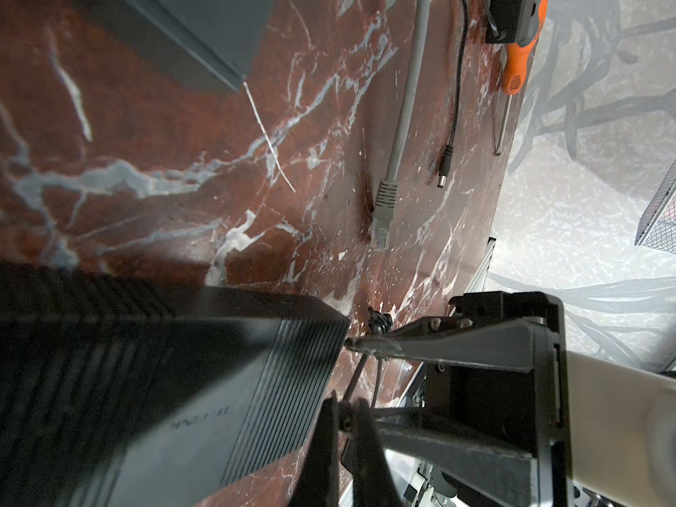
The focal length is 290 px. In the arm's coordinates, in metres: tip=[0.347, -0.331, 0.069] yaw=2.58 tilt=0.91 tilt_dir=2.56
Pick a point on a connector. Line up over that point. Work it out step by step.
Connector: at (388, 187)
Going straight down, the gripper lands at: (279, 367)
Offset right in the picture: about 0.099 m
Offset up in the picture: about 0.043 m
Picture right, in the arm's axes = (cos(yaw), sin(yaw)) = (cos(2.58), sin(2.58)) = (-0.846, 0.533)
Picture up, in the arm's axes = (-sin(yaw), cos(yaw)) = (-0.533, -0.846)
Move = offset right * picture right + offset up * picture up = 0.099 * (-0.846, 0.533) + 0.043 * (-0.533, -0.846) = (-0.107, 0.016) m
Goal = tip + move = (0.347, -0.331) + (-0.107, 0.016) = (0.240, -0.315) m
Distance to move = sqrt((-0.107)^2 + 0.016^2) = 0.108 m
Lined up already (within 0.02 m)? 0.108 >= 0.02, so no
